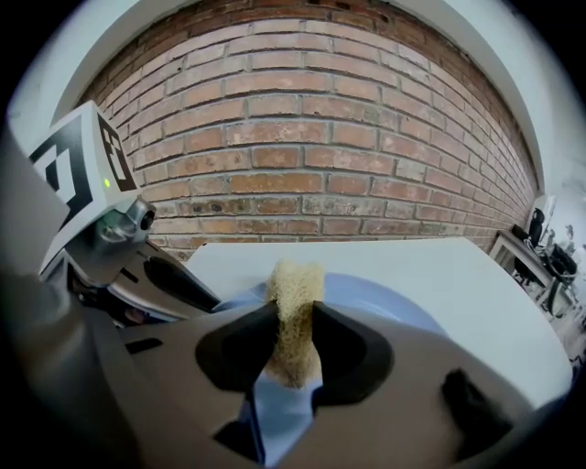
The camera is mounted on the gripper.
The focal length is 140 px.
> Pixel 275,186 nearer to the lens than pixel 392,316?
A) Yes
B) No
B) No
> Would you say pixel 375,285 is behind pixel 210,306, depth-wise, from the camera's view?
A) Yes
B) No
A) Yes
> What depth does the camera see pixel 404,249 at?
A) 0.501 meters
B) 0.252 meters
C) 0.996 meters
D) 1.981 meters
B) 0.252 meters
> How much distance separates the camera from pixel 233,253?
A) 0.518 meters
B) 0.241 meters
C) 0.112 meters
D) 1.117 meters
B) 0.241 meters
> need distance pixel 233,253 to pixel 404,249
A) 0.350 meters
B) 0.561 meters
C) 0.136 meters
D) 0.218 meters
A) 0.350 meters
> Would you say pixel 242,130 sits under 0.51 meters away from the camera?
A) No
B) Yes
B) Yes
